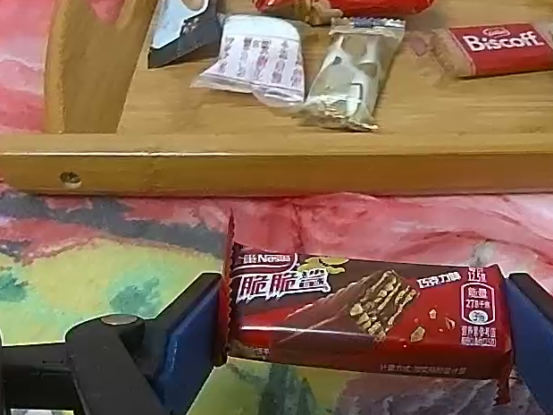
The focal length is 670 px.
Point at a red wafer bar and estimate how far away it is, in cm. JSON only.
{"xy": [369, 322], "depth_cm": 13.0}
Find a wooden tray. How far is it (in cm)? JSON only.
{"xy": [418, 170], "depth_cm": 23.6}
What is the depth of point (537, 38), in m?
0.313
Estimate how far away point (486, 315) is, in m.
0.133
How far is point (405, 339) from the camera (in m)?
0.128
